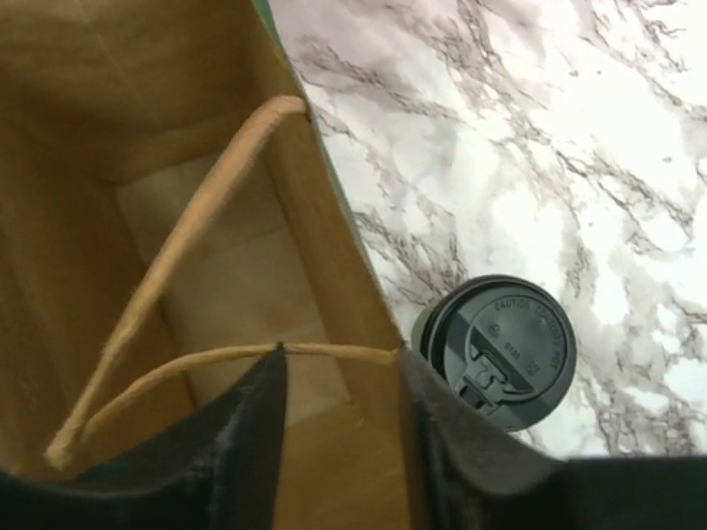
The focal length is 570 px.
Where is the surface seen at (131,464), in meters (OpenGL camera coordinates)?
(-0.031, -0.028, -0.079)

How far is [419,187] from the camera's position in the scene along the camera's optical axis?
42.8 cm

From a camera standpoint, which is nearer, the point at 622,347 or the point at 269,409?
the point at 269,409

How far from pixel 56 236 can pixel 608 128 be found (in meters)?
0.397

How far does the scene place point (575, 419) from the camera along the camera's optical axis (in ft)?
1.420

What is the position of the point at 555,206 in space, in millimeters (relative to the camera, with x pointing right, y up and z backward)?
(157, 45, -439)

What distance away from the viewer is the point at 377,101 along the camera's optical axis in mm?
427

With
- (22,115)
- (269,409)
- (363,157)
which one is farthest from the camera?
(363,157)

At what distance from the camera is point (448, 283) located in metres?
0.427

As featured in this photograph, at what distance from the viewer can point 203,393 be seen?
0.397m

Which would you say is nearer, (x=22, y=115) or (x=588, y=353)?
(x=22, y=115)

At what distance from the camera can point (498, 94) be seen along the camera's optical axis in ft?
1.436

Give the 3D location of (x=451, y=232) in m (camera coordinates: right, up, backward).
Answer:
(0.074, 0.024, -0.429)

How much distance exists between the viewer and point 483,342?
1.016ft

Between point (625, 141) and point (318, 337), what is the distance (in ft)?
0.942

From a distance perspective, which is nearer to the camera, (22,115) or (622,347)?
(22,115)

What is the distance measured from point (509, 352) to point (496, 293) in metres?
0.034

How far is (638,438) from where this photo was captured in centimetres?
43.7

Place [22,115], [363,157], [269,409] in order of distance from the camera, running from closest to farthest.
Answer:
[269,409], [22,115], [363,157]

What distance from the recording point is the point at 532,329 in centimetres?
31.2

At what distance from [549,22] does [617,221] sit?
16.4cm

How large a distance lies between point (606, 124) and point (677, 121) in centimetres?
6.2

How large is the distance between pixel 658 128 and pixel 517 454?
45.3cm
